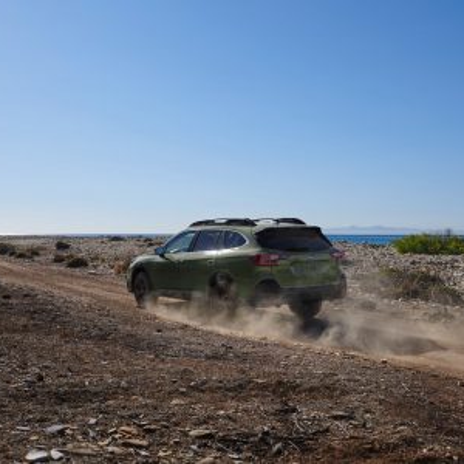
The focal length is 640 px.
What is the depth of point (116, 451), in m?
4.59
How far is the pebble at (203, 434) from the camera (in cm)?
499.2
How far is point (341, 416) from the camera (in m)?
5.55
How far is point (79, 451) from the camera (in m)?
4.54
